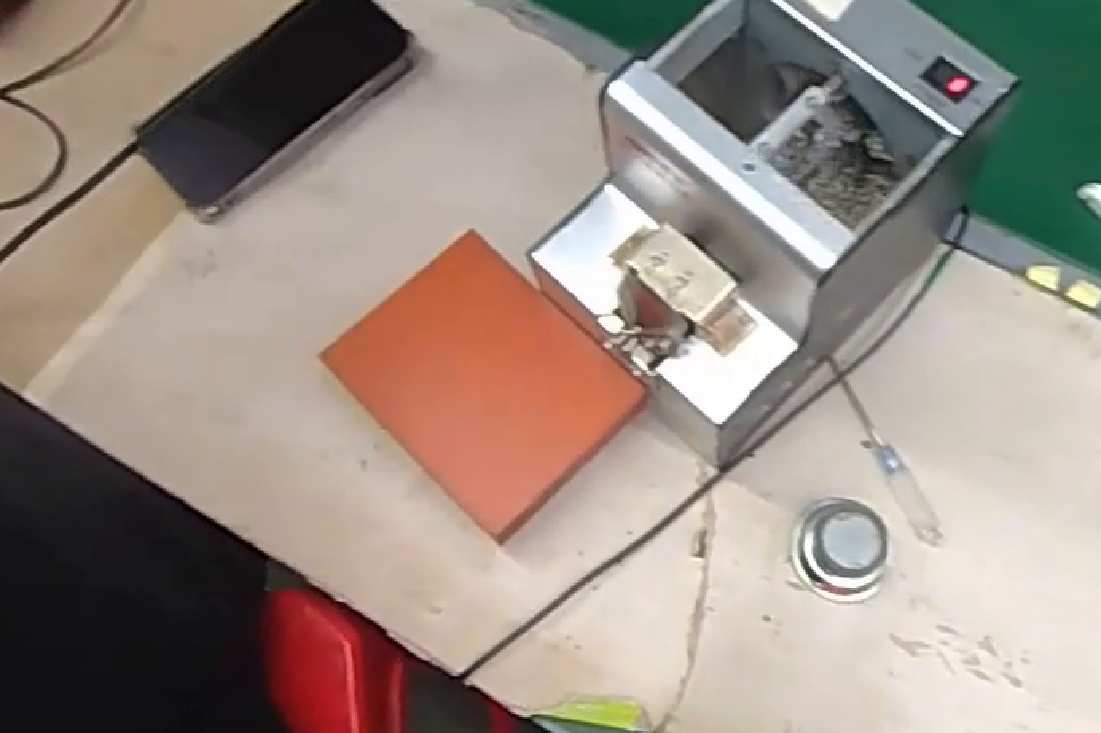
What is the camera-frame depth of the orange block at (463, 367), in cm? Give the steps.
Edge pixels: (396, 289), (577, 472)
True size parallel to the image plane ~ 12.8 cm
Size in the image = sqrt((577 - 396)**2 + (472 - 289)**2) = 257 px
Focal length ~ 960 px
Distance from the camera = focal length * true size / size in the image = 960 * 12.8 / 257 = 47.8 cm
